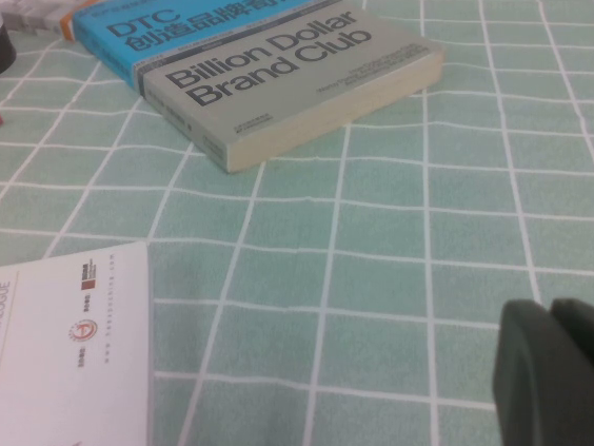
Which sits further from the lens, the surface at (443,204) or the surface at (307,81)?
the surface at (307,81)
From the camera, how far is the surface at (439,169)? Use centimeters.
36.8cm
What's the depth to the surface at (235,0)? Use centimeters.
50.5cm
